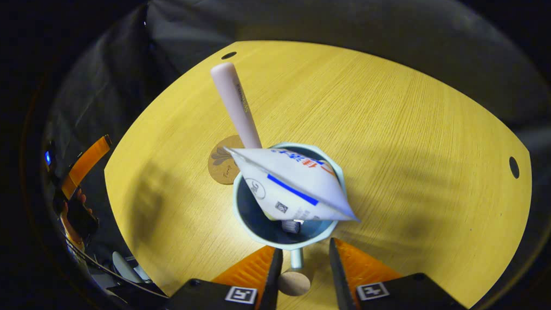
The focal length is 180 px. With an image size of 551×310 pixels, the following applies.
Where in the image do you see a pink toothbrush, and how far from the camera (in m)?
(236, 106), 0.091 m

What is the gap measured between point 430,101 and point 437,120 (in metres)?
0.05

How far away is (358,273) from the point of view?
2.70 inches

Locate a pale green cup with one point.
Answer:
(260, 228)

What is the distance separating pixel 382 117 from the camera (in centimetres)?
20.1

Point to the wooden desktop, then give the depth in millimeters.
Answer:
(417,147), 165 millimeters

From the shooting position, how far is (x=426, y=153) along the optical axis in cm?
15.7

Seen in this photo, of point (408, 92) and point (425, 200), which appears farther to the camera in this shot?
point (408, 92)

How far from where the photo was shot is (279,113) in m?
0.25

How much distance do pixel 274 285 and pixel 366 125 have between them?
0.22 meters

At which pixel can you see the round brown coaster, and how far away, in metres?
(221, 164), 0.235 metres

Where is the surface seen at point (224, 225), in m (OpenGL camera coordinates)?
(-0.066, -0.095, -0.193)

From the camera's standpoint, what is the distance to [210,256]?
17.7cm

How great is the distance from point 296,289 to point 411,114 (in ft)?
0.90

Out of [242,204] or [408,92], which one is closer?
[242,204]

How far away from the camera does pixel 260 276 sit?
77 mm

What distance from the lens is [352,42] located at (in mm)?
298

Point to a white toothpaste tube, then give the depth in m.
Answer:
(293, 187), 0.076 m

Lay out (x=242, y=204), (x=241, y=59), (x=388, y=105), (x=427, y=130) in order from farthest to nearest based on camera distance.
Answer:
(x=241, y=59) > (x=388, y=105) > (x=427, y=130) > (x=242, y=204)

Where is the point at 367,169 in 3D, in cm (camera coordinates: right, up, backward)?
(10.1, -1.8, -17.4)

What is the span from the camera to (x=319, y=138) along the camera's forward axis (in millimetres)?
213

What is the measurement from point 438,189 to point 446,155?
6.1 cm
